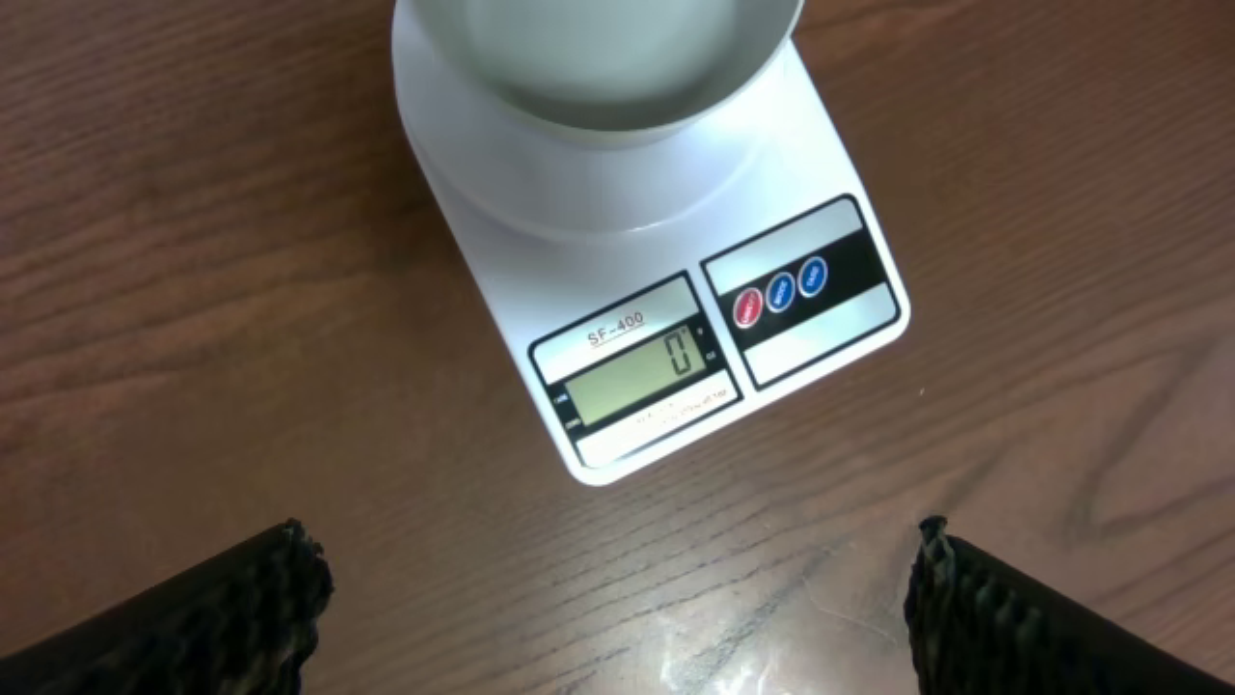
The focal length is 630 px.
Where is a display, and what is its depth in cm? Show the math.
Pixel: (662, 363)
Edge pixels: (575, 403), (697, 346)
Size in pixels = sqrt((697 - 575)**2 + (403 - 346)**2) = 135 px
Real size ~ 5.2 cm
Depth = focal length * real size / size in pixels = 630 * 5.2 / 135 = 24.3 cm
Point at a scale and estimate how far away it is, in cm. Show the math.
Pixel: (680, 259)
Edge pixels: (467, 260), (815, 92)
Size in pixels = sqrt((815 - 467)**2 + (260 - 92)**2) = 386 px
Real size ~ 15.0 cm
Depth = focal length * real size / size in pixels = 630 * 15.0 / 386 = 24.5 cm
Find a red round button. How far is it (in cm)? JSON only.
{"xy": [747, 307], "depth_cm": 24.4}
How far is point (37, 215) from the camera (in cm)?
24.5
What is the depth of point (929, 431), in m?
0.266
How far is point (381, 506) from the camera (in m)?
0.249
